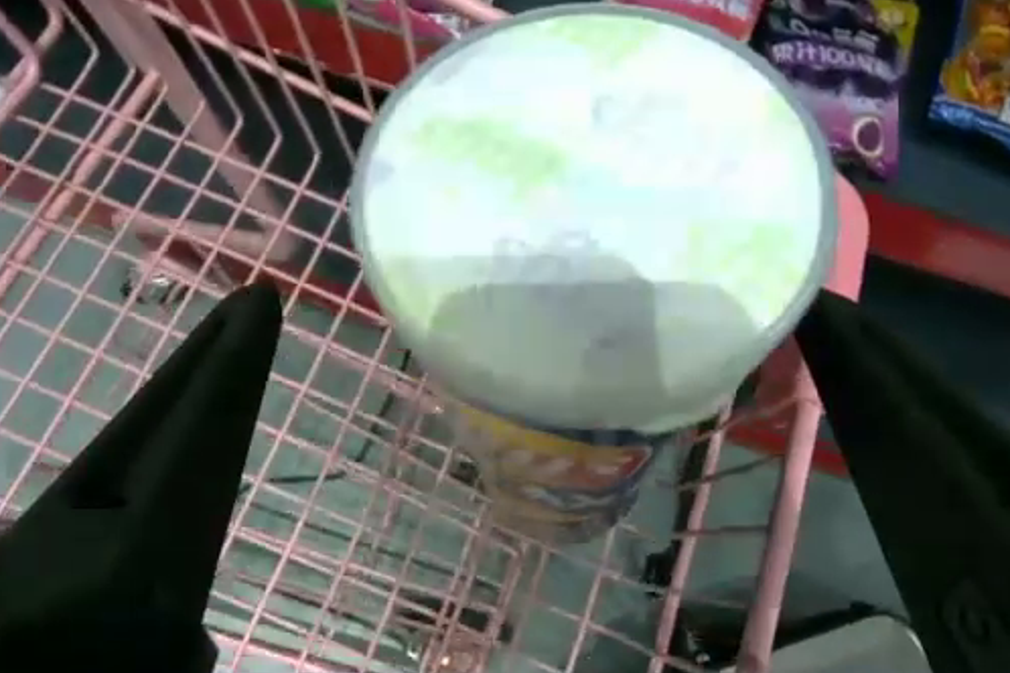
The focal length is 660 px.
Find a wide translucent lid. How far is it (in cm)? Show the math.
Location: (595, 193)
Edge pixels: (353, 216), (834, 216)
Span in the image = 834 − 353 = 481 px
Physical span ≈ 6.7 cm
Depth = focal length × physical span / span in the image = 660 × 6.7 / 481 = 9.2 cm
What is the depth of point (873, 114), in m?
0.46
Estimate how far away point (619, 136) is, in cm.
9.2
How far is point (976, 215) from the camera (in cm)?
46.1
